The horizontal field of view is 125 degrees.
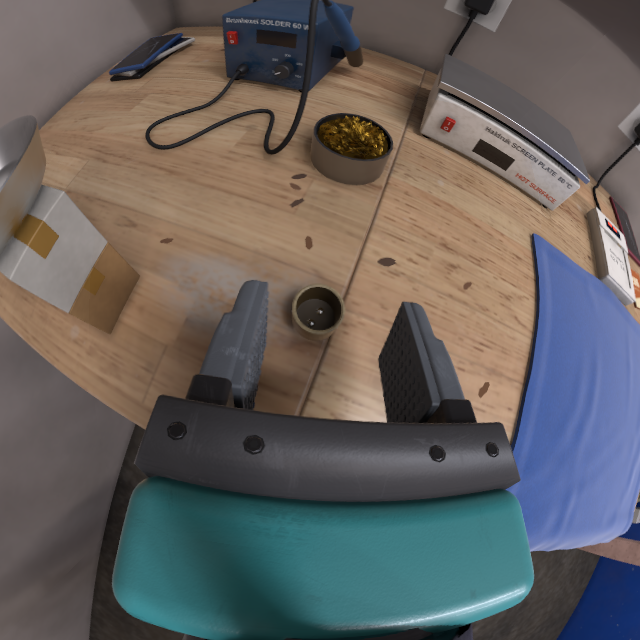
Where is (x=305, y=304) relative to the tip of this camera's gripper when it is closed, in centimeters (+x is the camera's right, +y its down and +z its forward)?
(-1.4, -1.2, 6.1)

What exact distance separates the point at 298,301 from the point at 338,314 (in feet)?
0.085

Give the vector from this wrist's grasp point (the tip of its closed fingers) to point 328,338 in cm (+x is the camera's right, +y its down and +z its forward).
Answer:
(0.1, 1.0, 6.1)

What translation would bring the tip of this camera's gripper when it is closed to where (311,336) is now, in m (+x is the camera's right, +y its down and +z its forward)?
(-0.009, 0.008, 0.044)

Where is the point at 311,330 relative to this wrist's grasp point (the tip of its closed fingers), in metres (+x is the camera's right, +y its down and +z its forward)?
(-0.009, 0.004, 0.035)

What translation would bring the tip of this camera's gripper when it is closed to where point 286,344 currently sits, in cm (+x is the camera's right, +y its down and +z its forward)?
(-2.5, 1.4, 5.4)

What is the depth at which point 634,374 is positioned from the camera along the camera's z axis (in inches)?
8.65

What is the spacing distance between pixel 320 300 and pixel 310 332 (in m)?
0.034

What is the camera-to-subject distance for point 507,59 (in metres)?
0.252

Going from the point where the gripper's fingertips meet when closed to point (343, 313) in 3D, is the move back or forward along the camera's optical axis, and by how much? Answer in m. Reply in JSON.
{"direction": "forward", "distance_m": 0.040}

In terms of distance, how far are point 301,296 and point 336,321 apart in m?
0.027

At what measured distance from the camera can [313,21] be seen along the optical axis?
11.2 centimetres

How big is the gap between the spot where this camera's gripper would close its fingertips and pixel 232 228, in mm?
122

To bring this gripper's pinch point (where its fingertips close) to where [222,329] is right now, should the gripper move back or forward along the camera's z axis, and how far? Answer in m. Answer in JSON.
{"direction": "back", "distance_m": 0.040}

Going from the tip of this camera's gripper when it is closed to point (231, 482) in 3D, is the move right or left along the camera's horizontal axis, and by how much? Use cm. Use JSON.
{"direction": "left", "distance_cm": 2.2}

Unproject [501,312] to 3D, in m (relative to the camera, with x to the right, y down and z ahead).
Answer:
(0.152, -0.006, 0.213)

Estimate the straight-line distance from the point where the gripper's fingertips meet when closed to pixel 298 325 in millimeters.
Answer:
41

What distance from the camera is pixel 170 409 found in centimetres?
6.0

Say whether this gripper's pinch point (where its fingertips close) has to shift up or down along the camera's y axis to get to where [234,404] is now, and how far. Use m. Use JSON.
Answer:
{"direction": "down", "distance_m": 0.023}

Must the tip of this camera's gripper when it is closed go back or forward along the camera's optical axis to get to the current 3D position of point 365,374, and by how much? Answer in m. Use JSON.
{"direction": "forward", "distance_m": 0.054}
